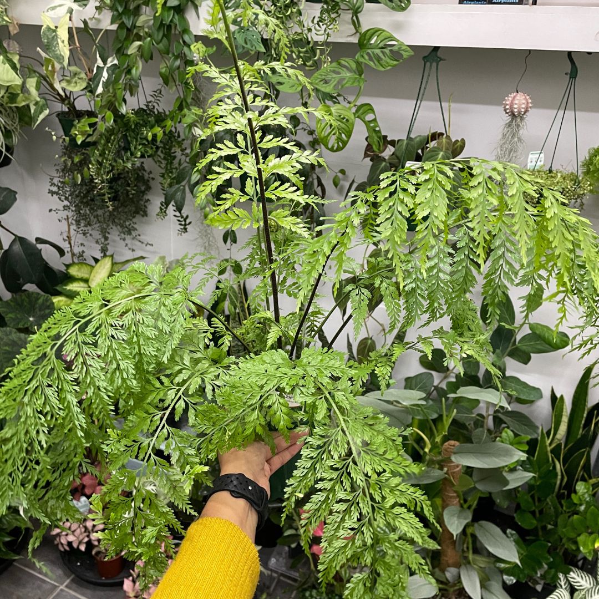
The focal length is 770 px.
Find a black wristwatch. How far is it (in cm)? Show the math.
Pixel: (244, 492)
Endpoints: (218, 477), (268, 508)
Size in the image = sqrt((268 - 218)^2 + (508 - 477)^2) = 59 px
Physical size ≈ 6.5 cm
Distance from the camera = focal length * physical size / size in the image = 770 * 6.5 / 59 = 84.8 cm
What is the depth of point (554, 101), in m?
1.159
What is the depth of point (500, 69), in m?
1.173
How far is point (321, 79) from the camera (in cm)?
108.6
